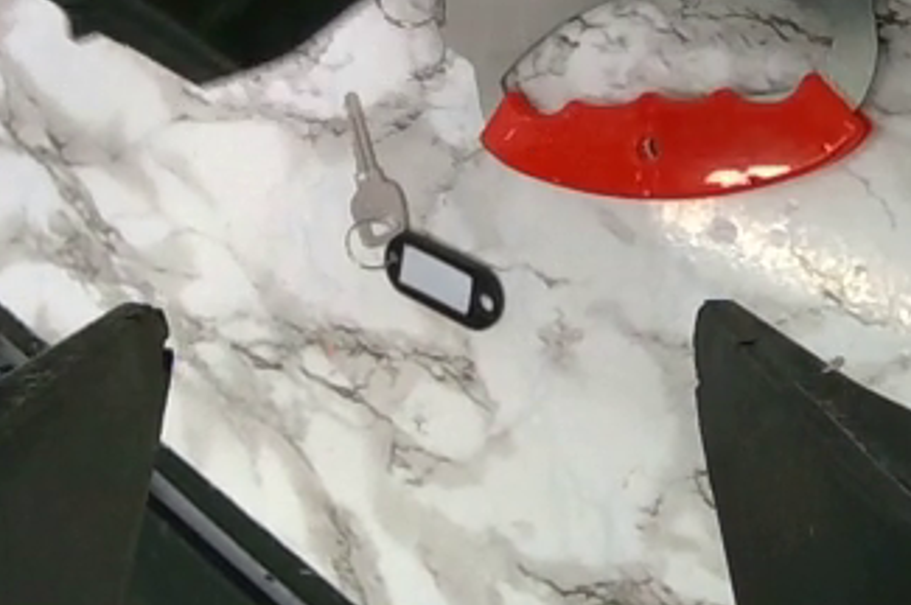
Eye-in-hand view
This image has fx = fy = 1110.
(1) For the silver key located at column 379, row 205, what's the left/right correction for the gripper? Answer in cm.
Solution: Left: 2.3 centimeters.
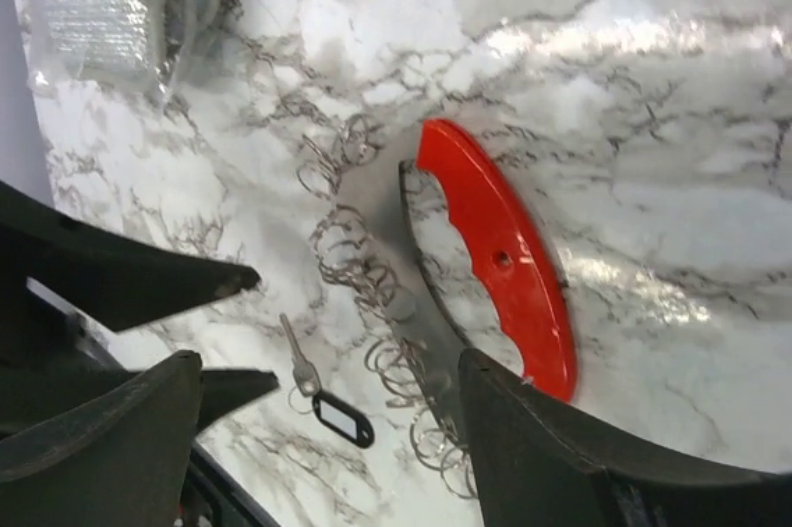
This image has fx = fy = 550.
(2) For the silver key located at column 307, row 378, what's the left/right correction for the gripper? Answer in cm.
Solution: Left: 1.8 centimeters.
